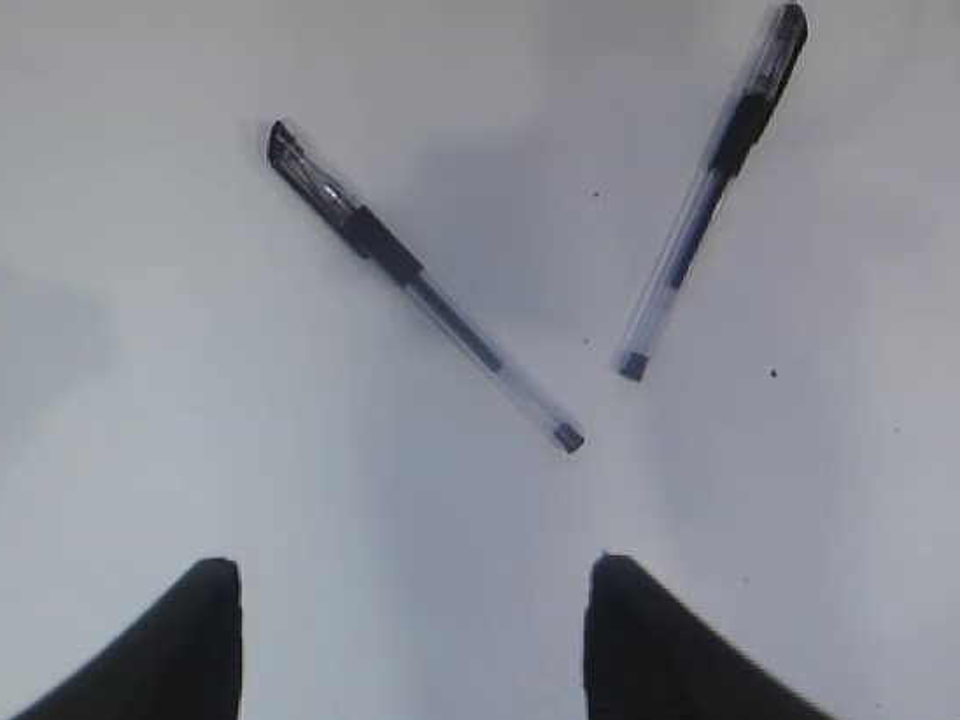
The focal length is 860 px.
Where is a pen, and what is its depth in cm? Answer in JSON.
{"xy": [303, 170], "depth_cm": 29.3}
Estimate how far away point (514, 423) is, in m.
0.307
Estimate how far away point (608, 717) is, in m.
0.109
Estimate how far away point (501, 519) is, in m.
0.306
